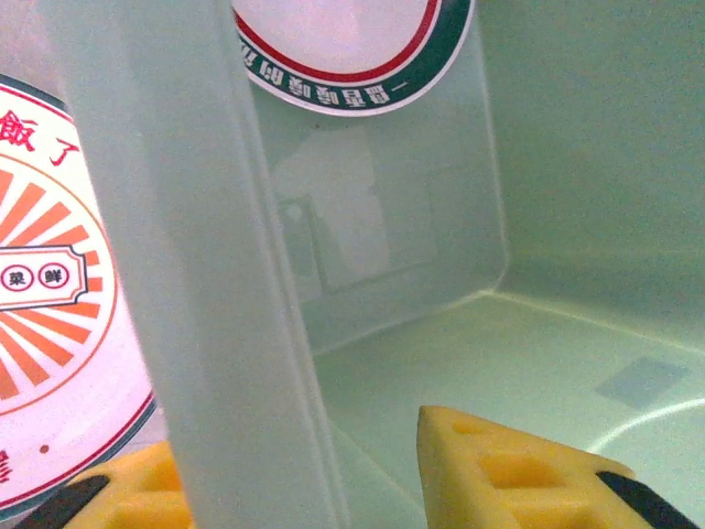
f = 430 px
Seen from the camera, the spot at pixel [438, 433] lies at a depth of 0.075 meters.
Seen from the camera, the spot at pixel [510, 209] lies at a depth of 0.299 meters.
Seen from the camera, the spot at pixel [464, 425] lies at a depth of 0.079 meters.
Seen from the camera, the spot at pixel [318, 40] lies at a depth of 0.222 meters.
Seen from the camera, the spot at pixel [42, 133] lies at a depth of 0.176 meters.
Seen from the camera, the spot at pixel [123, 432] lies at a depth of 0.194 meters.
